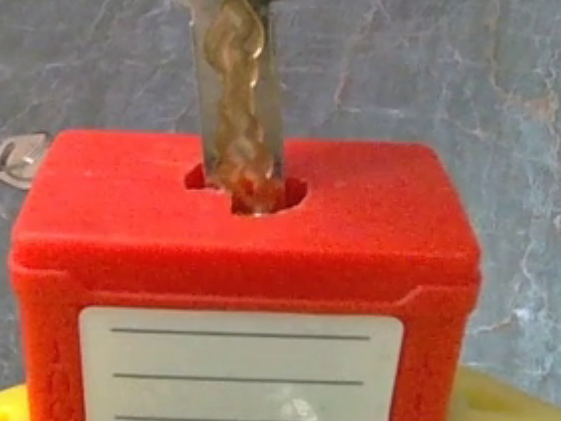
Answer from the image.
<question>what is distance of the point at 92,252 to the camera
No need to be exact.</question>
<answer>7 cm</answer>
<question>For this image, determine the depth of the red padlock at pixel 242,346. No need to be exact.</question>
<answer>7 cm</answer>
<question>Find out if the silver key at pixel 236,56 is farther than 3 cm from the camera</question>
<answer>yes</answer>
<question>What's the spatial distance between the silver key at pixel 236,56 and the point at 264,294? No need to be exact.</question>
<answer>2 cm</answer>
